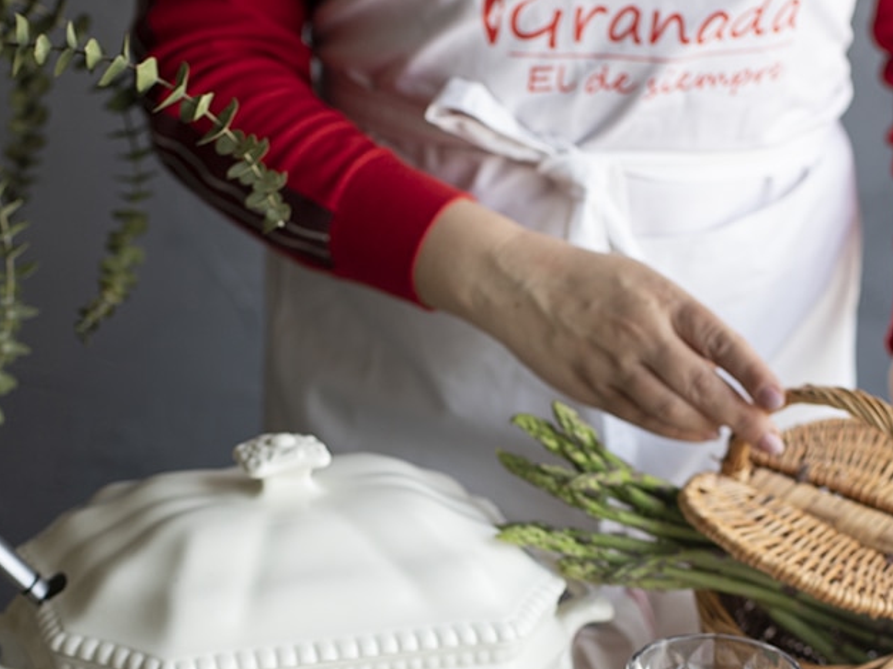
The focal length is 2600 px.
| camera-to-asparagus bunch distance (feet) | 5 |
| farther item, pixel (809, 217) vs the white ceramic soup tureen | pixel (809, 217) |
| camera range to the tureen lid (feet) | 4 |
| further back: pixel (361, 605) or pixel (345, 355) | pixel (345, 355) |
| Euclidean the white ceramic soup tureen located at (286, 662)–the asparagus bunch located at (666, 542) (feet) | 1 |
